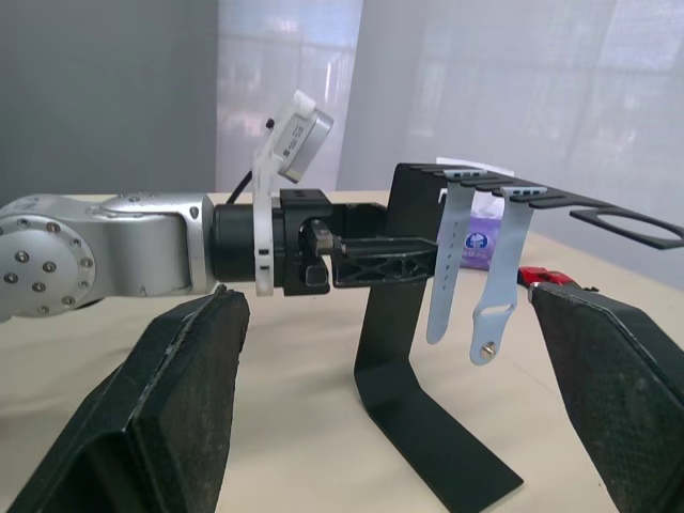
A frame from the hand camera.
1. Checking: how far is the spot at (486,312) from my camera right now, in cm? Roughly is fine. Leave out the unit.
22
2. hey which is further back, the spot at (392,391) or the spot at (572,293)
spot at (392,391)
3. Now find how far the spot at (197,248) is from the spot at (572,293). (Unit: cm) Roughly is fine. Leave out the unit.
20
